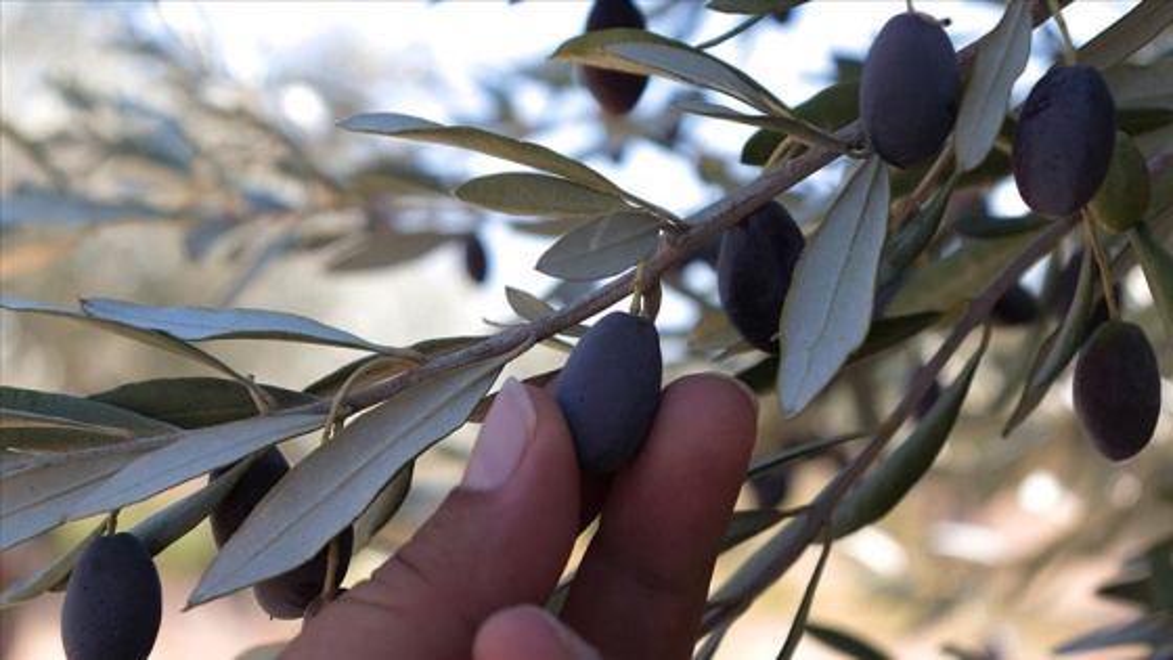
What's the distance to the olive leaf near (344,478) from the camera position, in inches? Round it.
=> around 13 in
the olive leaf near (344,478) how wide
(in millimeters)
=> around 10 mm
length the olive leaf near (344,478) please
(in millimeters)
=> around 55 mm
